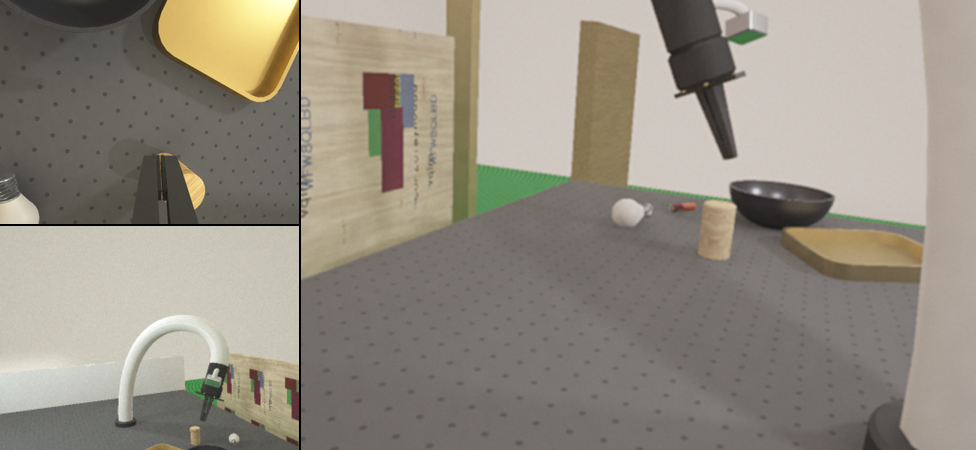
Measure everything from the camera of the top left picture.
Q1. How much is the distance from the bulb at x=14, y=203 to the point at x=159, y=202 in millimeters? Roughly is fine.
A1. Around 128 mm

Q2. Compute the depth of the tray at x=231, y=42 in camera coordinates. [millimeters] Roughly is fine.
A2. Around 247 mm

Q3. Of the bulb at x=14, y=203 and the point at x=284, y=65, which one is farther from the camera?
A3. The point at x=284, y=65

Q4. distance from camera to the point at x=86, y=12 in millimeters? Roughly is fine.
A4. Around 196 mm

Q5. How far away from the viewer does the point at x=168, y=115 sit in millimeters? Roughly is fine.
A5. Around 242 mm

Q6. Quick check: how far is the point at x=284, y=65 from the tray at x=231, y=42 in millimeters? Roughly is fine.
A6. Around 59 mm

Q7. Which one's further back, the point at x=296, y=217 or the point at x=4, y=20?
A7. The point at x=296, y=217

